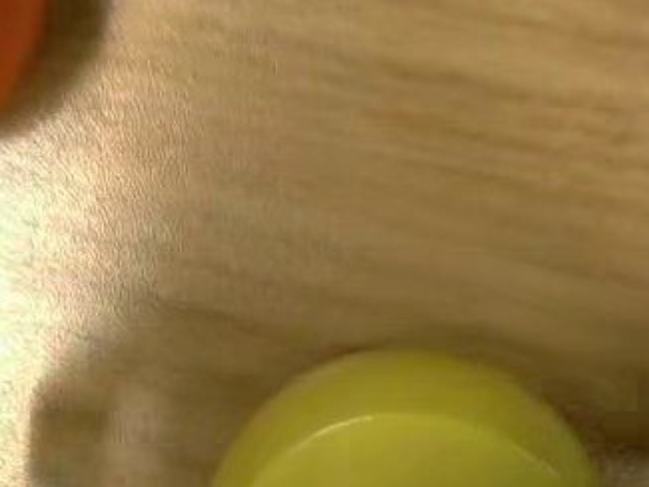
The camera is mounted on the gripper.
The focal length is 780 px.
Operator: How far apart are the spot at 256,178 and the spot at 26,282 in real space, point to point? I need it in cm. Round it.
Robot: 3 cm
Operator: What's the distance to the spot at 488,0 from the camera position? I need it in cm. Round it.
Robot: 10 cm
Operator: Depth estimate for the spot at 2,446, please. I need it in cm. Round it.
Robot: 11 cm
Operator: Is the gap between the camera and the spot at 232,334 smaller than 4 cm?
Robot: No
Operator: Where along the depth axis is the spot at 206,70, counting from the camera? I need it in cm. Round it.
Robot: 10 cm
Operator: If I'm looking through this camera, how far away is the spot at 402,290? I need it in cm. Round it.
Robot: 10 cm
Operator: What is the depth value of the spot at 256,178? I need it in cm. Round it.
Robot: 10 cm
